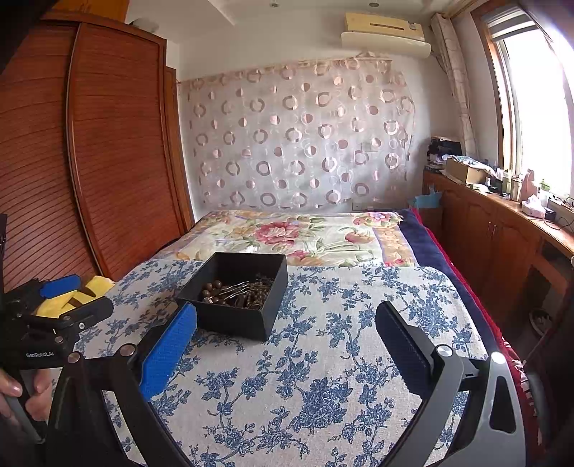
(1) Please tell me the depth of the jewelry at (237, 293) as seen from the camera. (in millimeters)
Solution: Roughly 324 mm from the viewpoint.
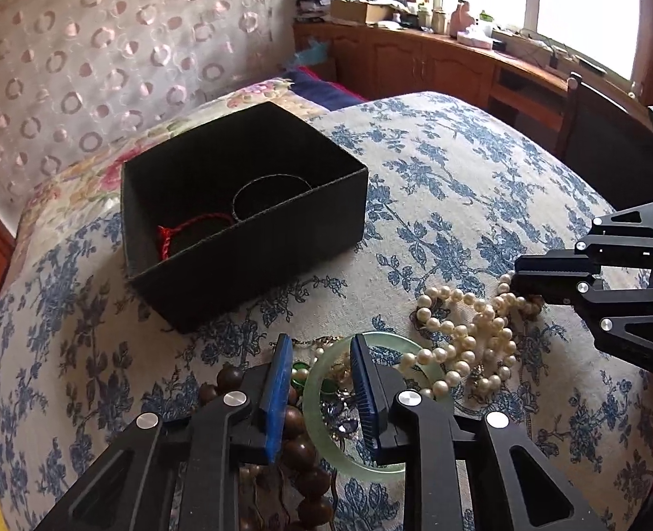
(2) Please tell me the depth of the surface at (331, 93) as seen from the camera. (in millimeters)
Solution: Roughly 1054 mm from the viewpoint.
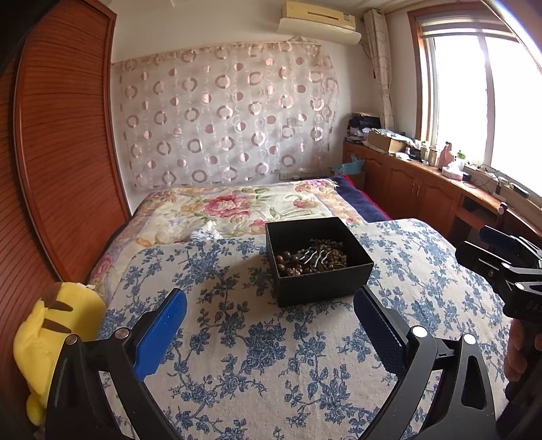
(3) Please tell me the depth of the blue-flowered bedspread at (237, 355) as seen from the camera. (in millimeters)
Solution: Roughly 204 mm from the viewpoint.
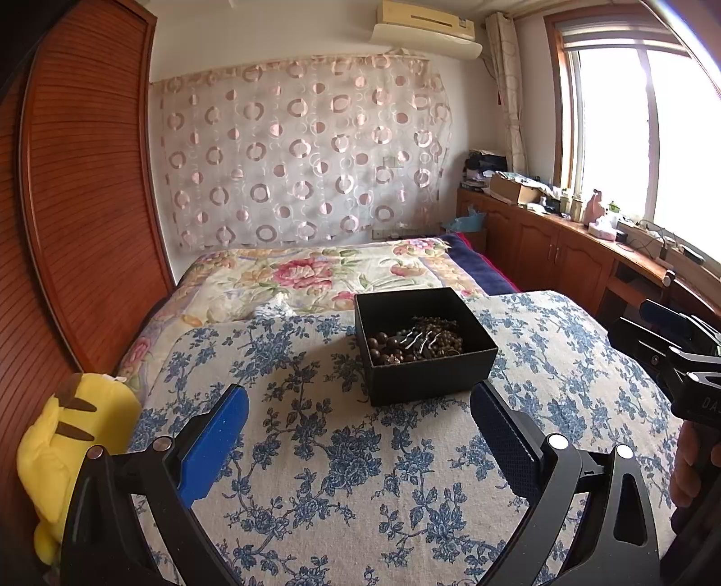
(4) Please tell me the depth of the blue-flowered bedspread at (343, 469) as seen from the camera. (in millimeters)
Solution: Roughly 207 mm from the viewpoint.
